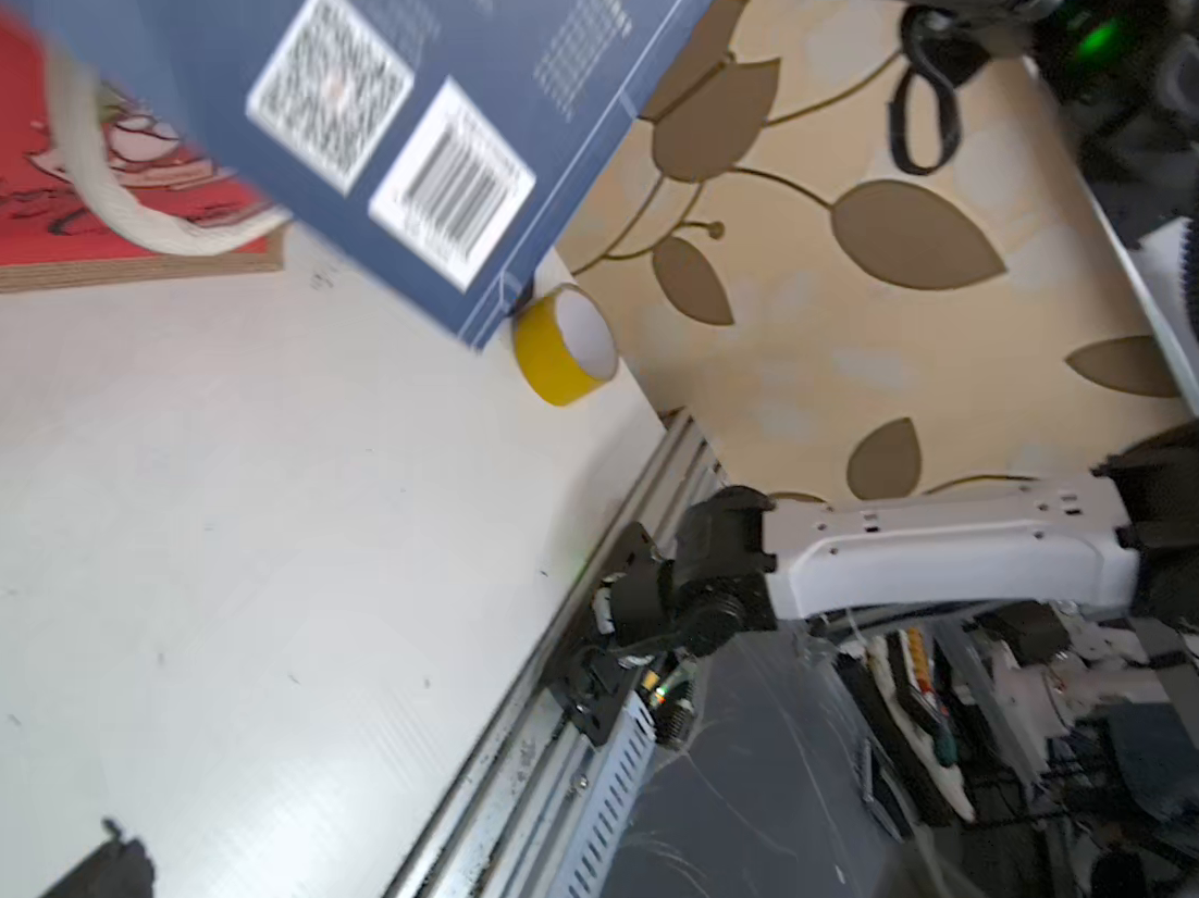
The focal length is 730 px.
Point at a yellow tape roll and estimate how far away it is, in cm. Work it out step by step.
Position in the image: (565, 337)
Edges: (537, 300), (590, 391)
Size in the image = sqrt((590 - 537)^2 + (391 - 300)^2) = 105 px
Actual size ≈ 8.4 cm
Depth = focal length * actual size / size in the image = 730 * 8.4 / 105 = 58.4 cm
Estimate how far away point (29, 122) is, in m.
0.271
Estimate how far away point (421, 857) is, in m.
0.401
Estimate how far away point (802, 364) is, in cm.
74.8
